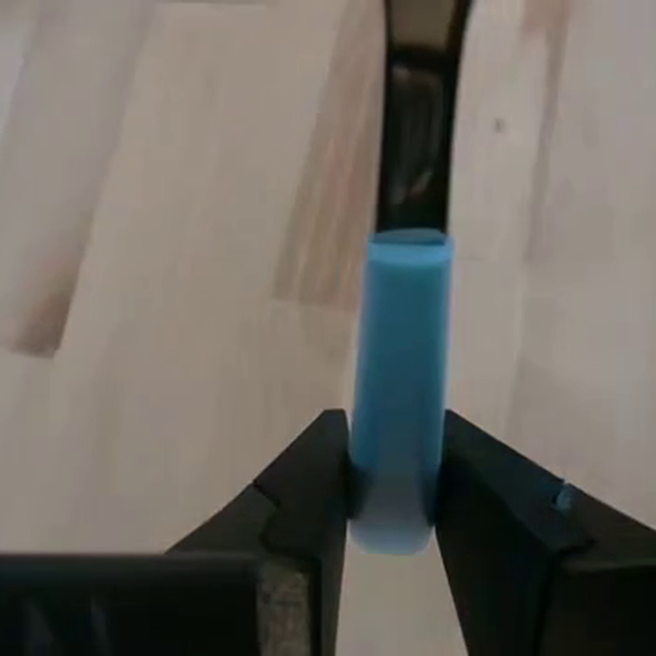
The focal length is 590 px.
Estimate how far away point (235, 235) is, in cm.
18.5
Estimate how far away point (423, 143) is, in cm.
7.2
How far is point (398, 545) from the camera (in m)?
0.09
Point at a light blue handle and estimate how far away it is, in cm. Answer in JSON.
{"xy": [399, 403], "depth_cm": 7.8}
